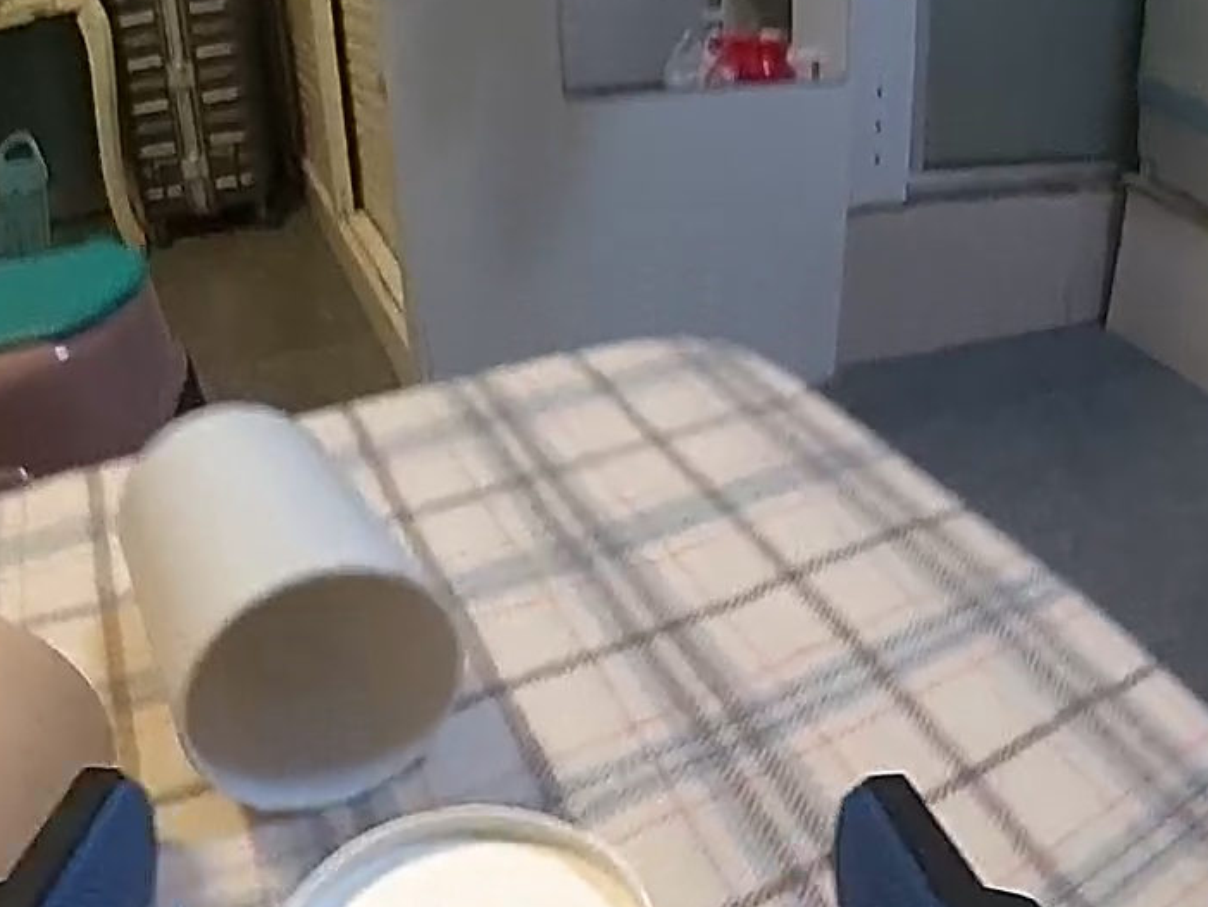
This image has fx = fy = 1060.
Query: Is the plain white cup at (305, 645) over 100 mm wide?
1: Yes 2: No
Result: 2: No
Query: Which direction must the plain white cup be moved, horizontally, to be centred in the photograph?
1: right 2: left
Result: 1: right
